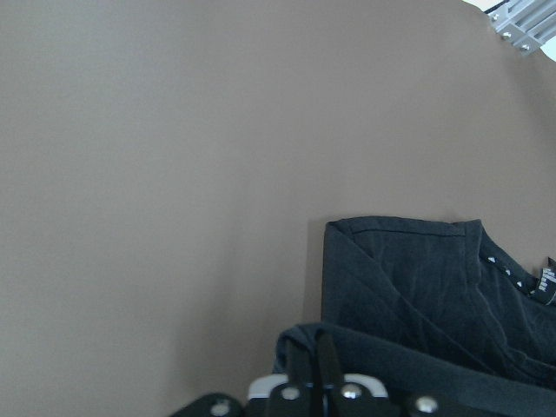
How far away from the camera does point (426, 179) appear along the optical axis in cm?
40.1

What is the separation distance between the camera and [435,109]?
451 mm

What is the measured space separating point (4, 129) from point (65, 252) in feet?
0.287

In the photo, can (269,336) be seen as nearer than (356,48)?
Yes

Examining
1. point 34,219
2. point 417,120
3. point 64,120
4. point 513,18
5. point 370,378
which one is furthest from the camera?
point 513,18

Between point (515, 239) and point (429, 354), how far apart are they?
20.3 centimetres

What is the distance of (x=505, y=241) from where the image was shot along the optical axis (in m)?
0.419

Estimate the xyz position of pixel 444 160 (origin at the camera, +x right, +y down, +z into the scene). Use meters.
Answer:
(0.174, -0.053, 0.424)

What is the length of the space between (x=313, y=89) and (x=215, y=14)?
11.0cm

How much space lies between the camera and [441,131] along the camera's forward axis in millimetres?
440

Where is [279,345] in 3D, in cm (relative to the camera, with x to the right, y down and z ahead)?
(0.0, 4.8, 14.4)

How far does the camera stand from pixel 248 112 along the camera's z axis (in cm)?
33.7

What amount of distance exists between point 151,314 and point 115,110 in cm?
14.4

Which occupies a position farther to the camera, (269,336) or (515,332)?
(515,332)

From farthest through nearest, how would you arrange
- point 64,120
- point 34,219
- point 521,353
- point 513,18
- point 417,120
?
point 513,18 > point 417,120 > point 521,353 > point 64,120 > point 34,219

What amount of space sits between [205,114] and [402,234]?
0.622 ft

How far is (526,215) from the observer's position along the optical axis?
18.08 inches

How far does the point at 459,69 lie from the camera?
501 millimetres

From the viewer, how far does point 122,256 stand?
0.815 feet

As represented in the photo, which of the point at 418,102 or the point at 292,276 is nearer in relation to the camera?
the point at 292,276

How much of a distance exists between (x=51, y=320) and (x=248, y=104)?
214mm

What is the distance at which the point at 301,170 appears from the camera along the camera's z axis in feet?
1.104

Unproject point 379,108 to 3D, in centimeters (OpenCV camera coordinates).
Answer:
(10.1, -10.3, 40.7)
